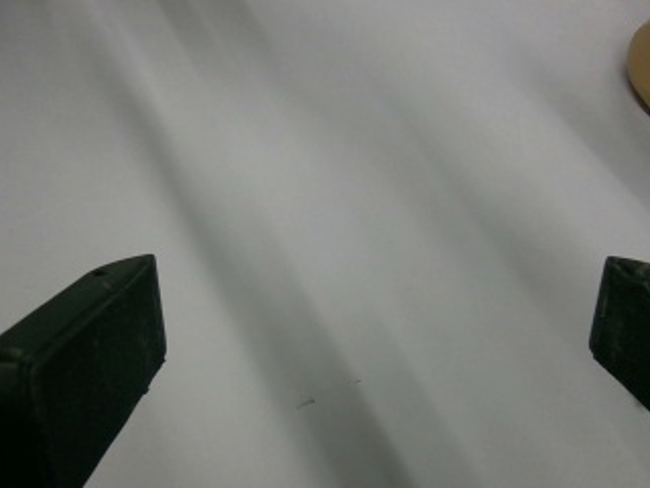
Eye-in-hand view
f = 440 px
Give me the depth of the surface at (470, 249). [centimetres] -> Roughly 17.0 cm.
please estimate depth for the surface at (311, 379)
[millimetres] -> Roughly 157 mm.
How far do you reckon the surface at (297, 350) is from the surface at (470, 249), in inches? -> That's roughly 3.0 in.
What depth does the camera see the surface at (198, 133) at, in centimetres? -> About 19.8 cm from the camera.
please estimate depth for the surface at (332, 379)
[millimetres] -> Estimated at 156 mm.
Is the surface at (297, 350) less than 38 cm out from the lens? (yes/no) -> Yes.
